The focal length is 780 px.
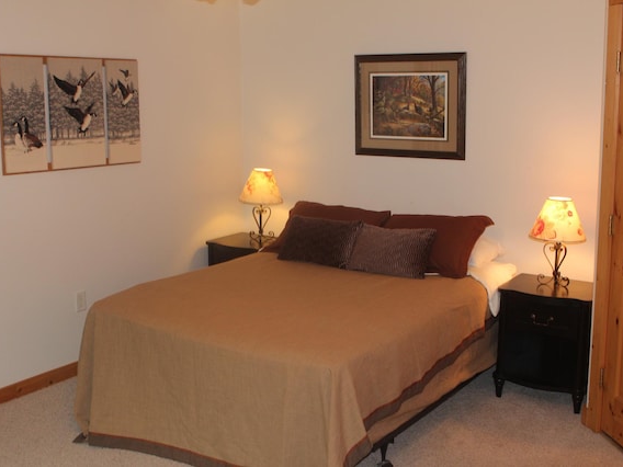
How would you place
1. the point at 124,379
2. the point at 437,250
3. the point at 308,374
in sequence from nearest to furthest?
the point at 308,374 → the point at 124,379 → the point at 437,250

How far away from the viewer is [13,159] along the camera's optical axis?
4201 mm

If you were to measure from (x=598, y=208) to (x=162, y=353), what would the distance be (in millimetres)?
2163

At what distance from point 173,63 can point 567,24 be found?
8.03 ft

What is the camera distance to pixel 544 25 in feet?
14.3

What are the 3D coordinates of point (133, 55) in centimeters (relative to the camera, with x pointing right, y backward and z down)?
(-110, -483, -110)

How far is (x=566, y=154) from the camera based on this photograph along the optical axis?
440 cm

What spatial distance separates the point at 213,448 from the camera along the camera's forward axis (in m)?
3.43

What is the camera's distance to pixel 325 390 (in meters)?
3.10

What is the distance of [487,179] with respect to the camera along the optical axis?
4.72 metres

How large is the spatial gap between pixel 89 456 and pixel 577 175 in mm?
2965

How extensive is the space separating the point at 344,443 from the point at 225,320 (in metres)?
0.82

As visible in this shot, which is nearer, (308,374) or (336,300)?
(308,374)

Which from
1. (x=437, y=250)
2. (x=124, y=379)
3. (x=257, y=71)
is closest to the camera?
(x=124, y=379)

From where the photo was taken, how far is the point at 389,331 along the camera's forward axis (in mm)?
3527

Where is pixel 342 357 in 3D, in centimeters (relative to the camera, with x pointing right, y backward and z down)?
(13, -319, 51)

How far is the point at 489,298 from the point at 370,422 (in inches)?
52.6

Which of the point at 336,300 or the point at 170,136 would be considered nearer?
the point at 336,300

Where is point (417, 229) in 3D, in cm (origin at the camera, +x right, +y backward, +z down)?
(61, -452, -2)

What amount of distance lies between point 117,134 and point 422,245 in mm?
1971

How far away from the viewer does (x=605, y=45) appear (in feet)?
11.8

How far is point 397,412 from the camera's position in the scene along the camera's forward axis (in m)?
3.58

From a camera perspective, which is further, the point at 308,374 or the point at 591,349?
the point at 591,349
